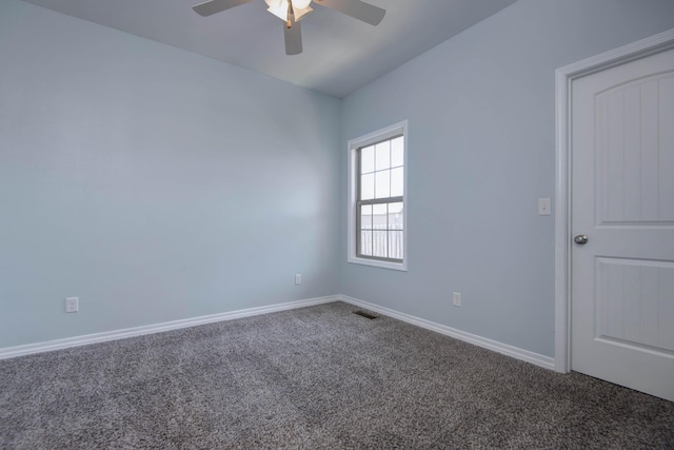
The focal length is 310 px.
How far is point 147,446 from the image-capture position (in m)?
1.36

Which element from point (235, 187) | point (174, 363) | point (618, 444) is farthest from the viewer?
point (235, 187)

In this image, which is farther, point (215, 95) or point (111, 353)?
point (215, 95)

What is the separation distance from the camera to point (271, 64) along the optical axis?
10.6ft

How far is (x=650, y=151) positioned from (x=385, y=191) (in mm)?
2222

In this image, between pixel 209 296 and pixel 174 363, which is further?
pixel 209 296

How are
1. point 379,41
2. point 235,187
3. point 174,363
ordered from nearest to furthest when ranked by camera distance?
point 174,363 < point 379,41 < point 235,187

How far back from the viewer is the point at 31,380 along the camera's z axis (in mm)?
1939

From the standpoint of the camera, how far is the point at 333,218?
13.3 ft

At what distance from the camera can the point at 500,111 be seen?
7.81ft

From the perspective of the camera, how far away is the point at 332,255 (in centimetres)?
402

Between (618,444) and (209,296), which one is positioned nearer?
(618,444)

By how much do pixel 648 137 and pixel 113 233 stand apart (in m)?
3.88

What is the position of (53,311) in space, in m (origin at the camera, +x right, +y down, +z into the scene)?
(-2.26, 0.69, 2.46)

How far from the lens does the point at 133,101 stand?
9.07ft

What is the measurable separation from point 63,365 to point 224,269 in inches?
55.0

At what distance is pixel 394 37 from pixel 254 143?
1.76 meters

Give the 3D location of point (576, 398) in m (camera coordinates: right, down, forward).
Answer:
(1.34, 0.97, 1.72)

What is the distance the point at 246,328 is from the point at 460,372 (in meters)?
1.92

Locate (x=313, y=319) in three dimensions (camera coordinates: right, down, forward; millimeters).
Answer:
(-247, 989, 3211)

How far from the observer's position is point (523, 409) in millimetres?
1627

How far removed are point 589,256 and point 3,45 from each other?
4.40 meters

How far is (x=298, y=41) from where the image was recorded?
2.21 m
